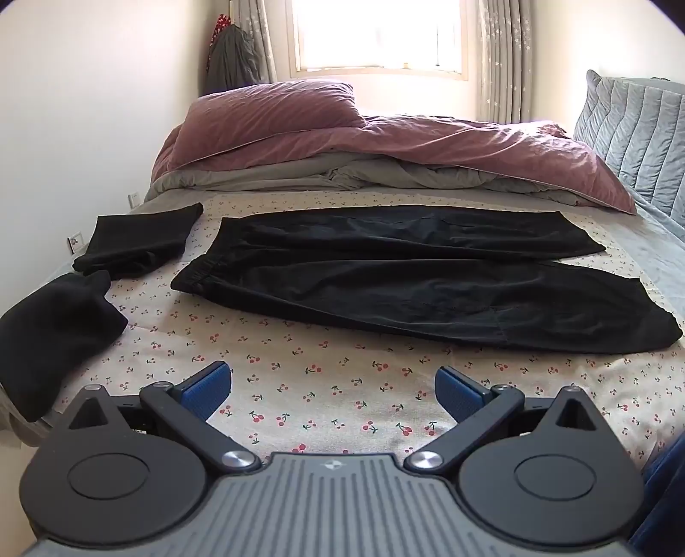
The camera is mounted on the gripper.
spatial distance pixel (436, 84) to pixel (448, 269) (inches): 93
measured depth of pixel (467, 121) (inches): 34
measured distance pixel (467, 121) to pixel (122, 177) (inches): 65
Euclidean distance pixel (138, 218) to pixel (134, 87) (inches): 52
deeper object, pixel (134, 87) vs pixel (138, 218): pixel (134, 87)
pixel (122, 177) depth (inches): 53
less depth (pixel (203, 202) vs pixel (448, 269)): pixel (448, 269)
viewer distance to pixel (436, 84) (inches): 81
